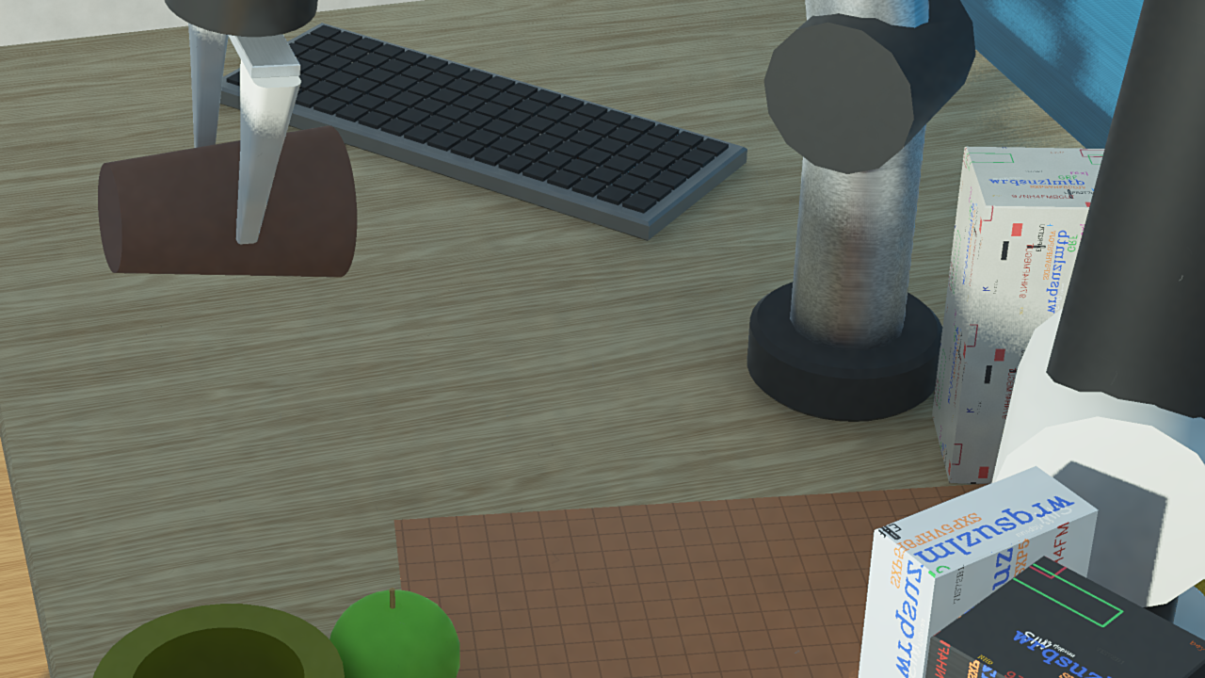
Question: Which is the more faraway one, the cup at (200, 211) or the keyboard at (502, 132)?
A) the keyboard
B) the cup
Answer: A) the keyboard

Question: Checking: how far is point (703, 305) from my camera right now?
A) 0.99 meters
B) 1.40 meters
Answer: B) 1.40 meters

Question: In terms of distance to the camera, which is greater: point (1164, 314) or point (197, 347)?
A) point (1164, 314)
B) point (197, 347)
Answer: B) point (197, 347)

